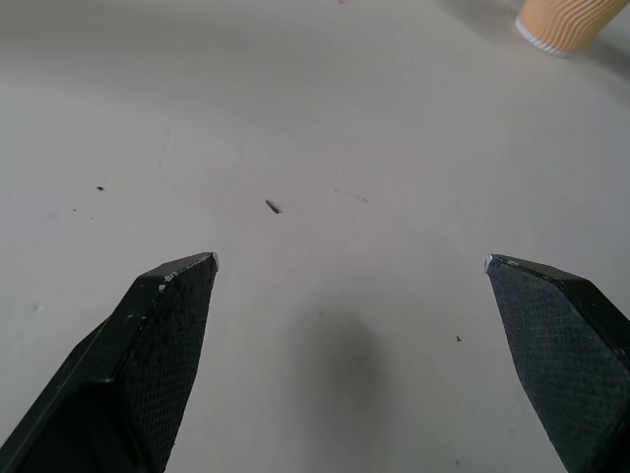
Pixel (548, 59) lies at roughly 25 cm from the camera.
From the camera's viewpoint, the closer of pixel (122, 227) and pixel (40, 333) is pixel (40, 333).
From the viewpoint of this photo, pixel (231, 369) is 10 cm away.
